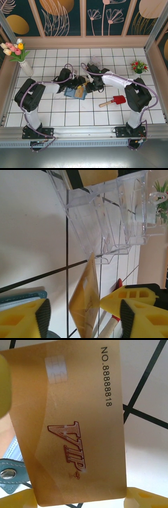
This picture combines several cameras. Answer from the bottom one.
### What would it take, sideways and vertically, for the arm to point at the tan credit card at column 73, row 428 in cm?
0.4 cm to the left; 4.2 cm up

